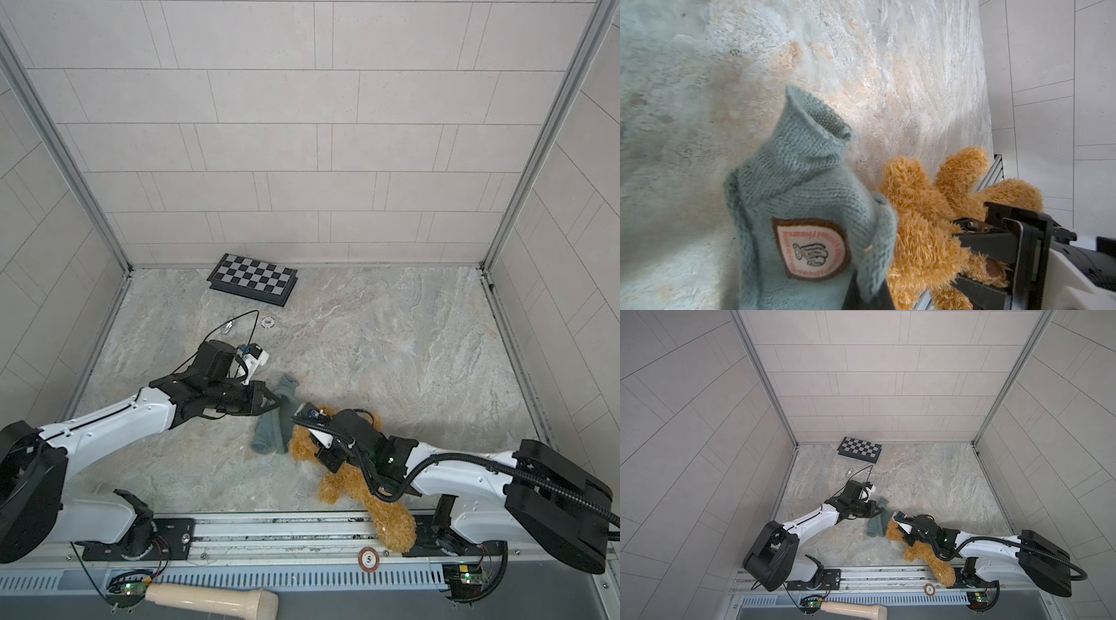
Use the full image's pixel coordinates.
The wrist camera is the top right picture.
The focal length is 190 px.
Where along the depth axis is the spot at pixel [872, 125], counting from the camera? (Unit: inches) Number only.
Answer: 9.0
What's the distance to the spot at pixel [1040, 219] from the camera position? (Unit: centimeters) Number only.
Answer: 15.1
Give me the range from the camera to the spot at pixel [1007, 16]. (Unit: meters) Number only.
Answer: 0.519
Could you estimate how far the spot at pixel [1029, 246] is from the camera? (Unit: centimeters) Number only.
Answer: 14.6
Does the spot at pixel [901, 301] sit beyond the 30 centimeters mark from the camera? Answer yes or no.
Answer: no
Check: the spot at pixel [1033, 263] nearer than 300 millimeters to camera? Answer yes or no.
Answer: yes
